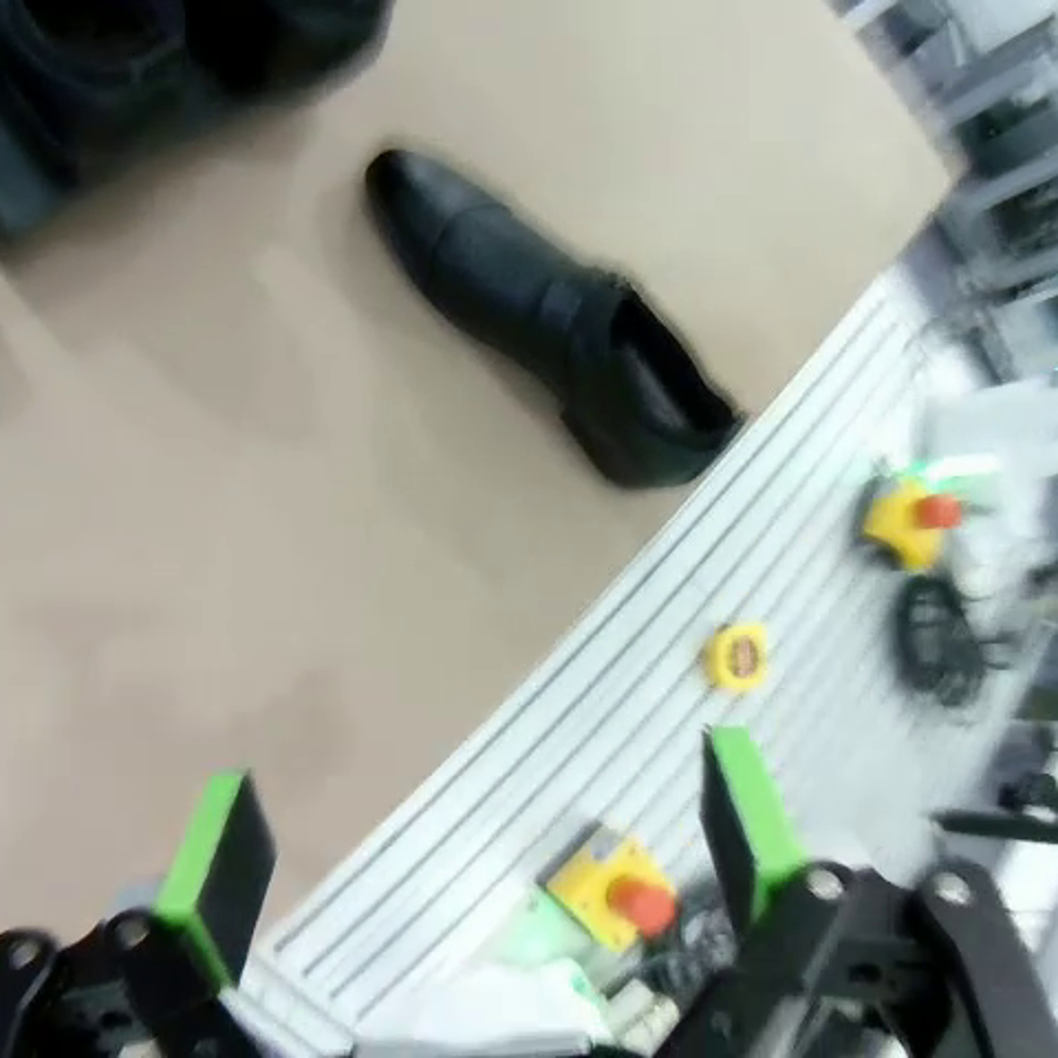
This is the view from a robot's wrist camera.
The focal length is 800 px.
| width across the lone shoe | 7.6cm |
